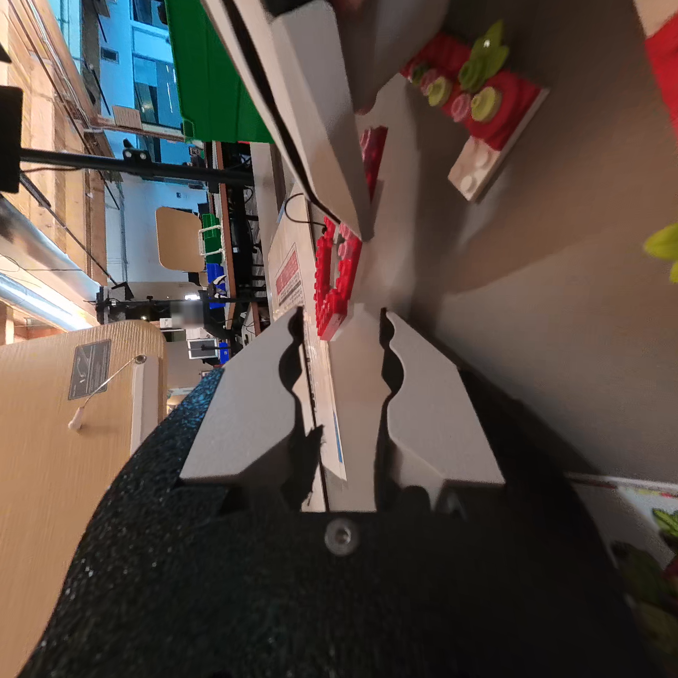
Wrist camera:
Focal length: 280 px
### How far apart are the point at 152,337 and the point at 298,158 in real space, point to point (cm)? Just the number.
33.2

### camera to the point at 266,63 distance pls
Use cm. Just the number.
7.7

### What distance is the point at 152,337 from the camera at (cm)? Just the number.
35.5

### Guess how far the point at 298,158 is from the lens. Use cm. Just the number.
11.5

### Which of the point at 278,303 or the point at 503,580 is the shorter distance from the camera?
point at 503,580

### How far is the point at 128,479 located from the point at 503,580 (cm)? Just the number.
7.4

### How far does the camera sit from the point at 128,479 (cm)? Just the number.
6.2

